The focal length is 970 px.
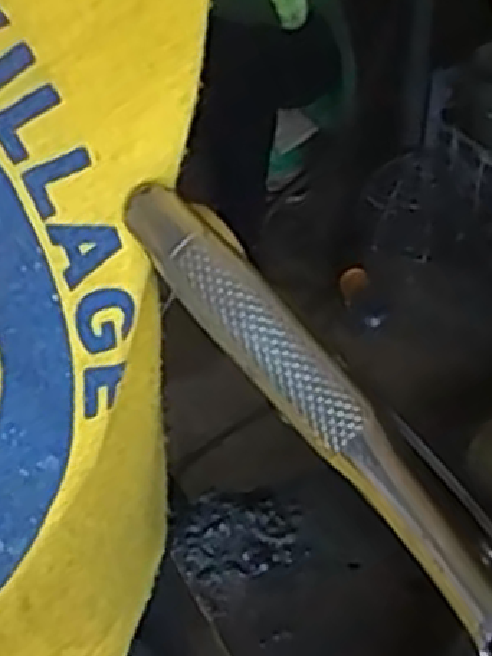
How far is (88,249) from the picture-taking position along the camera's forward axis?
204mm

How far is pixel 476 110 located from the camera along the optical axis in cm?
179.6

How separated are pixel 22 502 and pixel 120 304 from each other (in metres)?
0.05

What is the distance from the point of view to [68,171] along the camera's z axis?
7.80 inches

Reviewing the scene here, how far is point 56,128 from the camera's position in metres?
0.19

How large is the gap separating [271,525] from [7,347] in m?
0.15

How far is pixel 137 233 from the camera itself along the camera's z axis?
0.670ft

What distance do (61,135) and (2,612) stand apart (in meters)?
0.10

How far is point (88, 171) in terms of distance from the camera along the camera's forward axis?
0.657 feet

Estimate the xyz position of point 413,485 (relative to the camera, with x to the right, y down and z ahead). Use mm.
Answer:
(32, 30, 181)

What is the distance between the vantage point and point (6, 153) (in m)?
0.19

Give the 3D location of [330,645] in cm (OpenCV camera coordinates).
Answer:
(2.6, 9.7, 28.9)

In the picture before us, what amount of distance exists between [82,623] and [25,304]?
0.08m

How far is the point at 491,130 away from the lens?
1.79m

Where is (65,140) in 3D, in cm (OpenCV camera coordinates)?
(-3.4, -3.5, 19.5)

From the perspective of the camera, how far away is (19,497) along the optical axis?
0.667 ft
